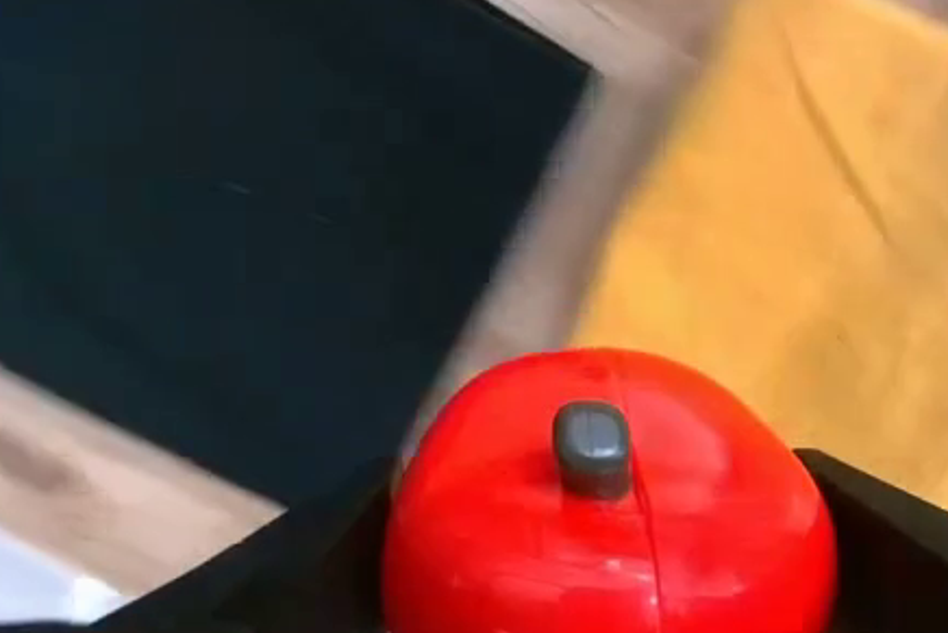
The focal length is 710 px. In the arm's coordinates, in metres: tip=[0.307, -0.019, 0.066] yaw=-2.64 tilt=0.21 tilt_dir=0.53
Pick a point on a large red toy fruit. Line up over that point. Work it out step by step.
Large red toy fruit: at (609, 544)
Where the gripper would land: (604, 483)
Offset right in the picture ≈ 0.004 m
Offset up in the picture ≈ 0.011 m, after correcting for the viewing angle (in raw pixels, the point is below the landing spot)
Picture right, in the arm's axes = (cos(yaw), sin(yaw)) = (cos(-2.64), sin(-2.64)) = (-0.877, -0.481)
Picture up, in the arm's axes = (-sin(yaw), cos(yaw)) = (0.481, -0.877)
Move = offset right × picture right + offset up × picture up = 0.004 × (-0.877, -0.481) + 0.011 × (0.481, -0.877) = (0.002, -0.012) m
Target = tip + move = (0.307, -0.019) + (0.002, -0.012) = (0.309, -0.031) m
Length of the move = √(0.002² + (-0.012)²) = 0.012 m
Lined up already (within 0.02 m)? 0.012 < 0.02, so yes
